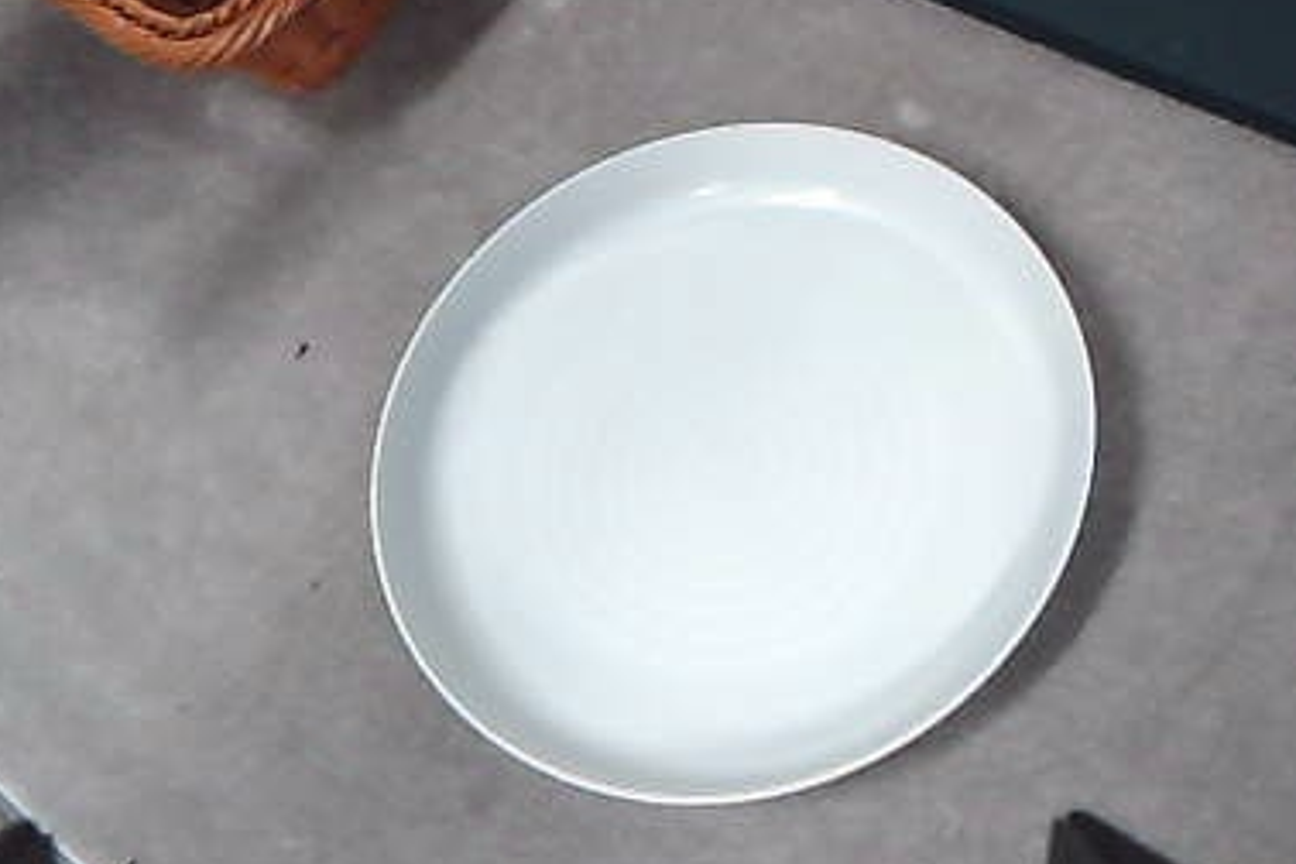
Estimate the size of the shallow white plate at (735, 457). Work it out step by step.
Physical size ≈ 18.4 cm
Edges: (375, 462), (1092, 462)
Apparent size = 1092 − 375 = 717 px
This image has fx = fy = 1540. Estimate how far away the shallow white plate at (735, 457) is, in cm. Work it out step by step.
Distance = focal length × physical size / apparent size = 1540 × 18.4 / 717 = 39.5 cm
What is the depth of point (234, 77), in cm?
51.6
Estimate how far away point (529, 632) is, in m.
0.40
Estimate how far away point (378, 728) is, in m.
0.41
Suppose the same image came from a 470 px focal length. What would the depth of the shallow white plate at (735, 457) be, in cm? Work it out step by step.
Distance = focal length × physical size / apparent size = 470 × 18.4 / 717 = 12.1 cm
